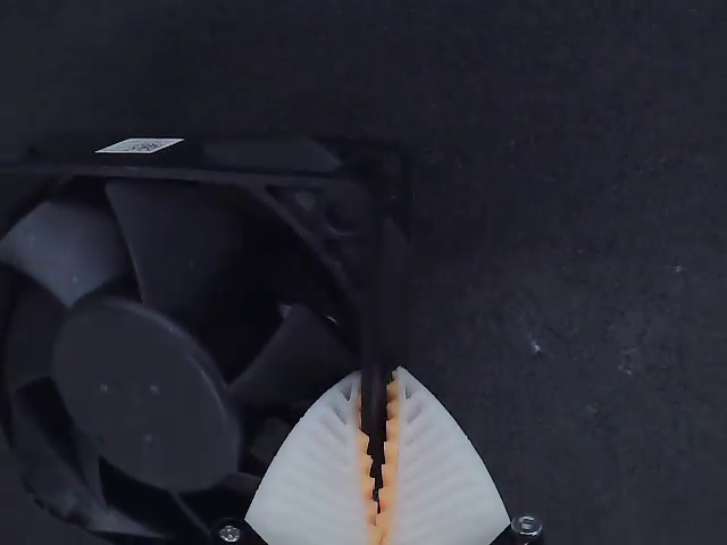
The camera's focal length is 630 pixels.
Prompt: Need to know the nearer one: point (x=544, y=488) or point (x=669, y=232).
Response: point (x=669, y=232)

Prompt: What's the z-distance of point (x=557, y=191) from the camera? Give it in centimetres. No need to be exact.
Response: 14 centimetres

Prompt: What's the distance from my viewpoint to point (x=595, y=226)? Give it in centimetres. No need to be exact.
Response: 14 centimetres

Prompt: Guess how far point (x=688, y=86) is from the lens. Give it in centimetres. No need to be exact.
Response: 12 centimetres

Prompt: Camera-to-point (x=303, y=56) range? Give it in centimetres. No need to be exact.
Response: 13 centimetres

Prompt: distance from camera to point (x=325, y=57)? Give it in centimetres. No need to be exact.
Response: 13 centimetres

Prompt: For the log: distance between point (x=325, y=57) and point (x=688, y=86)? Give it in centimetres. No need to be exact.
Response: 9 centimetres

